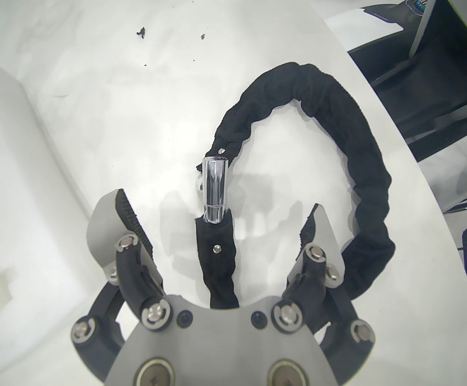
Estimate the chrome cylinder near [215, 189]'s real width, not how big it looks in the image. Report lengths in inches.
approx. 0.7 inches
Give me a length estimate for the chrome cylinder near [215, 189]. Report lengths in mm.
approx. 50 millimeters
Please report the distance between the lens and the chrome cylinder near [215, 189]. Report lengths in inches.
approx. 5.0 inches
